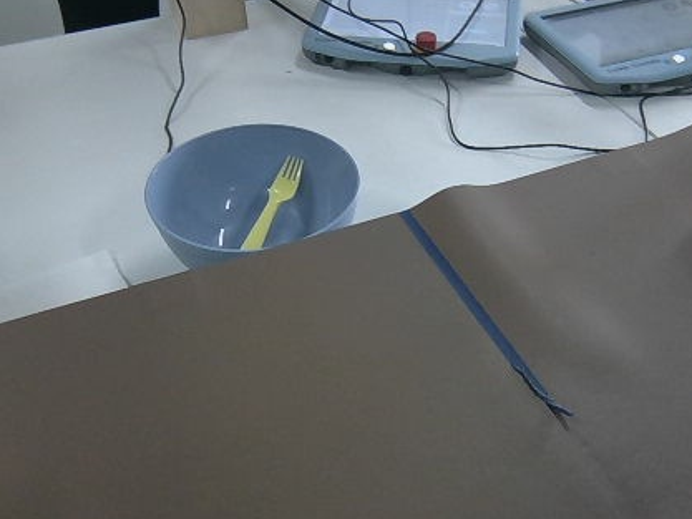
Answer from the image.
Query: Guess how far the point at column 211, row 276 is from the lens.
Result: 61.9 cm
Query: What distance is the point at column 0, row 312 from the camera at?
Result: 74.4 cm
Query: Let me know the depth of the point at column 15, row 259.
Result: 79.8 cm
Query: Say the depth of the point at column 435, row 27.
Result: 108.8 cm
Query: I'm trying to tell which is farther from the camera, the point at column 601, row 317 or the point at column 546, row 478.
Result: the point at column 601, row 317
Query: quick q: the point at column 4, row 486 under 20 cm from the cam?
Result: no
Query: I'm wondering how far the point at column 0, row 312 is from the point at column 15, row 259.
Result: 7.4 cm
